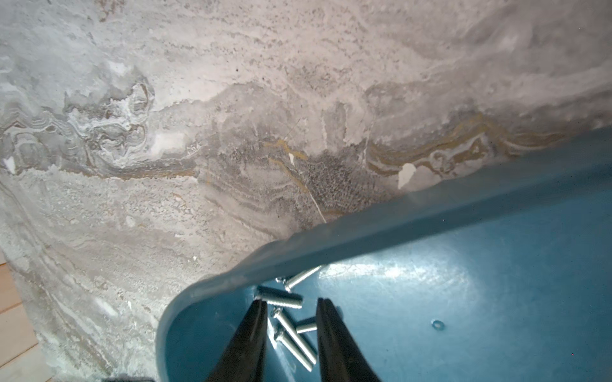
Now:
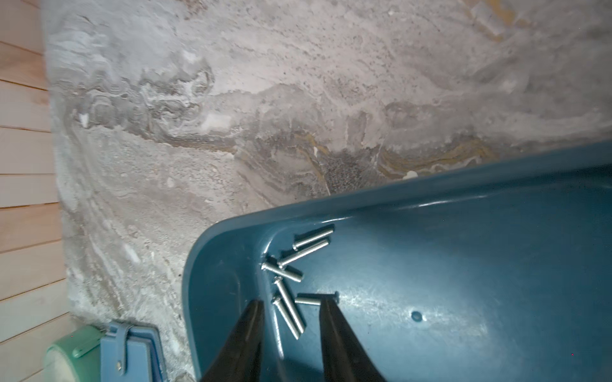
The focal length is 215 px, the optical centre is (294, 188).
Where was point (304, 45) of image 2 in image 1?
[254, 30]
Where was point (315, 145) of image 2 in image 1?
[290, 151]
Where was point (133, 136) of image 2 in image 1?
[73, 175]
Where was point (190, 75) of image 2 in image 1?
[124, 90]
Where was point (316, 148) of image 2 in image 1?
[292, 155]
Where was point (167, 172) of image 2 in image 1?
[124, 210]
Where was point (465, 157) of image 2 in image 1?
[468, 137]
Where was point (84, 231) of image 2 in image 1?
[46, 292]
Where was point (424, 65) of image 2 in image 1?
[404, 33]
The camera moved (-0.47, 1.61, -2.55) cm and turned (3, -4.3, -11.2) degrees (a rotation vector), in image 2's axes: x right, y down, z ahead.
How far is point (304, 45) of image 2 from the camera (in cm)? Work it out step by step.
In image 1: (254, 30)
Lens distortion: small, but non-square pixels can throw off triangulation
Depth by eye ≈ 15.3 cm
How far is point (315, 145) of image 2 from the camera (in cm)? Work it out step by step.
In image 1: (290, 151)
Lens distortion: small
With the camera's turn undone = (290, 151) rotated by (-3, 4.3, 11.2) degrees = (312, 164)
Parallax in y = 164 - 145 = 19 px
Pixels from centre = 164 - 188 = -24 px
Depth = (focal length · move down - pixels from centre · move ahead) / parallax = (215 · 1.61 - (-24) · (-2.55)) / 19 = (346.15 - 61.2) / 19 = 284.95 / 19 = 15.0 cm
